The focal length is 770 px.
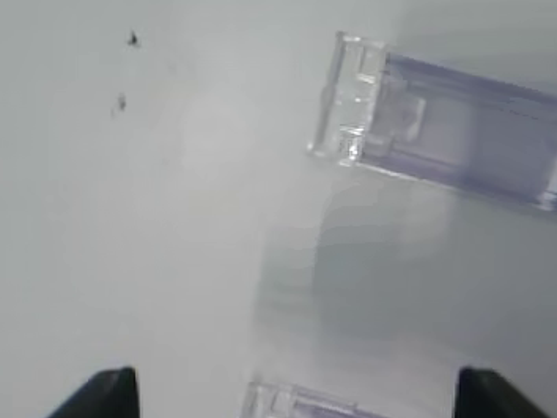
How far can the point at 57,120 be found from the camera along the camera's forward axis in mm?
250

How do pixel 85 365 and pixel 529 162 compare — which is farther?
pixel 85 365

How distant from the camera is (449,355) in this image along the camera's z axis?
24.7 centimetres

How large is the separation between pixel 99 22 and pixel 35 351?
111 millimetres

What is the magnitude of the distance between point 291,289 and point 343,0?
92mm

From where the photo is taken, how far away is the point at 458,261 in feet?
0.80

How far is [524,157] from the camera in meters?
0.24

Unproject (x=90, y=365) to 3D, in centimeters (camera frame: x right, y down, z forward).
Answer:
(-6.3, 5.3, 26.0)

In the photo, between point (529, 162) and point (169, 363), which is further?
point (169, 363)

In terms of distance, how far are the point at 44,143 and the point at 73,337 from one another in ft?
0.21

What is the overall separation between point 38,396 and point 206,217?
0.281 feet

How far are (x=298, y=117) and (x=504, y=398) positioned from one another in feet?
0.49

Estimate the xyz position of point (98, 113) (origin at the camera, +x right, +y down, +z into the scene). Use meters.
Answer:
(-0.058, -0.030, 0.249)

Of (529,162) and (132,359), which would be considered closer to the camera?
(529,162)

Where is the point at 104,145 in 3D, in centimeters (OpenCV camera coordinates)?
(-5.6, -2.0, 25.0)

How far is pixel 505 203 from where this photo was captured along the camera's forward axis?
239 millimetres

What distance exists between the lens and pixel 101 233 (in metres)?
0.25

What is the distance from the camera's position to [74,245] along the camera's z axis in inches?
10.05

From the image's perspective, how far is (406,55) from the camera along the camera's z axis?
0.775 feet

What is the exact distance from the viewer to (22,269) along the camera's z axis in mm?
258

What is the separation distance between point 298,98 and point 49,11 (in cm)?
8.3
